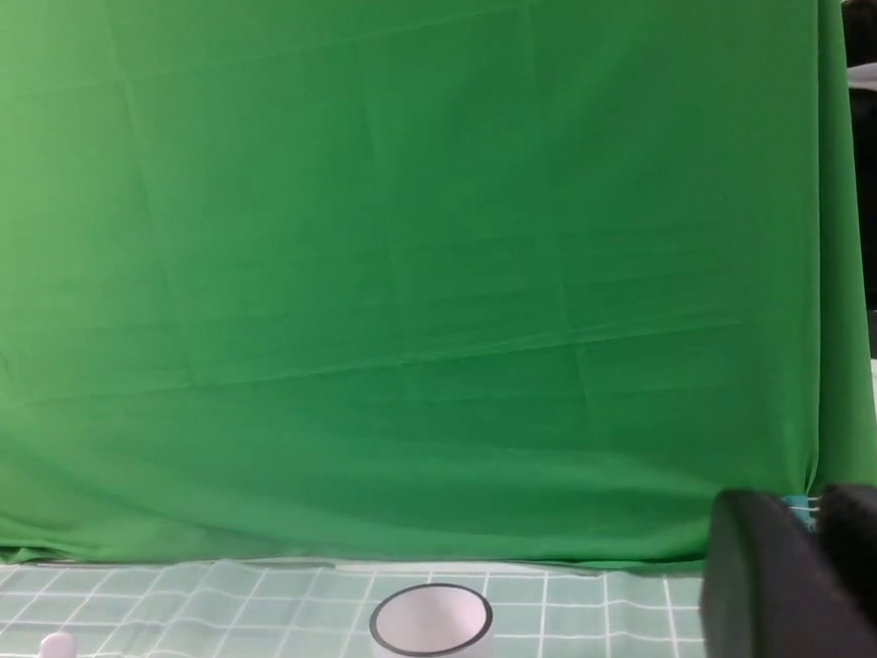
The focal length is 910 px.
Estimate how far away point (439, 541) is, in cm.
77.4
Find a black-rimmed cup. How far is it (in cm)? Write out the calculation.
Location: (431, 623)
Opposite edges: (369, 622), (492, 622)
Span in the image = 492 - 369 = 123 px
Physical span: about 7.7 cm
Depth = focal length * physical span / span in the image = 910 * 7.7 / 123 = 57.0 cm
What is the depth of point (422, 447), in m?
0.764
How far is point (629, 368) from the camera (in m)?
0.715
